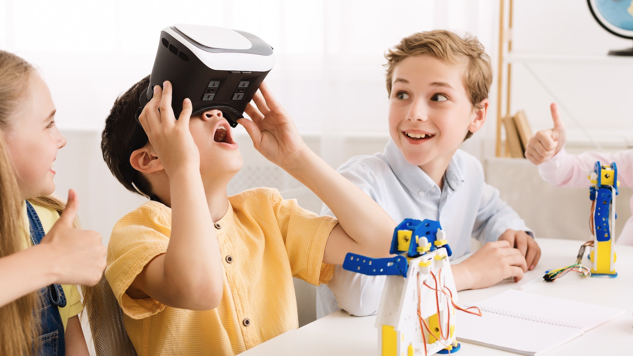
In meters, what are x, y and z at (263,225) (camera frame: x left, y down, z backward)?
(0.09, 0.09, -1.17)

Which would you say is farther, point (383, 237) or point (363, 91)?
point (363, 91)

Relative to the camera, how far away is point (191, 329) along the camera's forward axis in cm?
103

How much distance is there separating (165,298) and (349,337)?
0.90ft

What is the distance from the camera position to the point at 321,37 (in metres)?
2.75

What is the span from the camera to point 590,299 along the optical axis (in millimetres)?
1131

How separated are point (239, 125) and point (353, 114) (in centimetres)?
49

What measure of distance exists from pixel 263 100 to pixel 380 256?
14.0 inches

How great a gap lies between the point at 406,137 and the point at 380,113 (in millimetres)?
1322

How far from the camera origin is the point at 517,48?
2650 mm

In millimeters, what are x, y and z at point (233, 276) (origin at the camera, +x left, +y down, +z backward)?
(136, 161, -1068)

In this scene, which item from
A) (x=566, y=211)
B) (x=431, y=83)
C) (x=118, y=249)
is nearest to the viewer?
(x=118, y=249)

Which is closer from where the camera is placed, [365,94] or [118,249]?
[118,249]

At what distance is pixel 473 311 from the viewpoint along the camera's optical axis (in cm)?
105

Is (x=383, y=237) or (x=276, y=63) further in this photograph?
(x=276, y=63)

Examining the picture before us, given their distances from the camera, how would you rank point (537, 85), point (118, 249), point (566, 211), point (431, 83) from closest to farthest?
point (118, 249) < point (431, 83) < point (566, 211) < point (537, 85)

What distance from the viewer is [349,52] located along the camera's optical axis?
2721 millimetres

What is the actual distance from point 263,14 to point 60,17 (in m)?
0.93

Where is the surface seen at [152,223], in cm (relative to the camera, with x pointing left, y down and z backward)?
(26, 7, -104)

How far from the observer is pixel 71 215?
2.64 ft

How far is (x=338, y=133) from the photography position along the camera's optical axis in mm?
2727

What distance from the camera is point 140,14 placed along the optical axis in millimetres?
2859

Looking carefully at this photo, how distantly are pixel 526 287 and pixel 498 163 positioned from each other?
102 cm
